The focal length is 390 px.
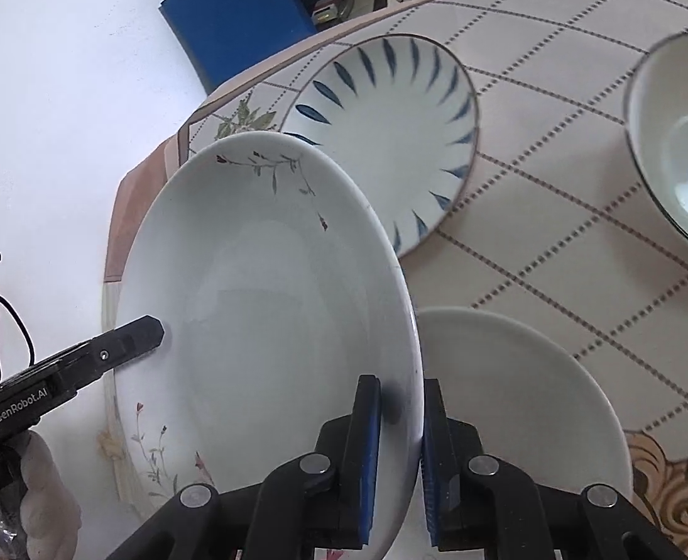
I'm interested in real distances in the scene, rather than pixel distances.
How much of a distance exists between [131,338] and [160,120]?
794mm

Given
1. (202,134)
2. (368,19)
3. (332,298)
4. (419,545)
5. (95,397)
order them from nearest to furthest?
(332,298), (419,545), (368,19), (202,134), (95,397)

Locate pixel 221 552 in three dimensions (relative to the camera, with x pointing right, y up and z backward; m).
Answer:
(-0.028, -0.057, -0.064)

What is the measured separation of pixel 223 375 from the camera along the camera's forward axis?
0.188 meters

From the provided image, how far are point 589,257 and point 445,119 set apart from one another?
130mm

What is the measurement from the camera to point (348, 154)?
29.4 cm

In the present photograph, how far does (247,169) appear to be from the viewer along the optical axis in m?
0.157

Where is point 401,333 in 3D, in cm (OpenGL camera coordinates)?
(1.5, -1.5, -10.4)

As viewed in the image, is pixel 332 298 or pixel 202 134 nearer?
pixel 332 298

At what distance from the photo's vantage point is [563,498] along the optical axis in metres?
0.065

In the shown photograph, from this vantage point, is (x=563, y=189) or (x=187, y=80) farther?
(x=187, y=80)

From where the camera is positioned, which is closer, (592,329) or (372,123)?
(592,329)

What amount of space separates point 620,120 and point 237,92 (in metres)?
0.413

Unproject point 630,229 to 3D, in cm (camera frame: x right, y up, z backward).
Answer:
(14.9, 2.8, -16.2)

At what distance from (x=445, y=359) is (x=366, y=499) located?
0.133 m

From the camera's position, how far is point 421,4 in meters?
0.260

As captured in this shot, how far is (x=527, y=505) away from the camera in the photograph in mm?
59

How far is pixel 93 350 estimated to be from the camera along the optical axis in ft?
0.545

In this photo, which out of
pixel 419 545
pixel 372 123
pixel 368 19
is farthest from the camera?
pixel 368 19

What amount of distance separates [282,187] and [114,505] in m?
0.914

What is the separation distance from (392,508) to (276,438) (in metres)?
0.078

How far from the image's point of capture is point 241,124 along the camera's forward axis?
406mm

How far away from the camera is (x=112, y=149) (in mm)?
706
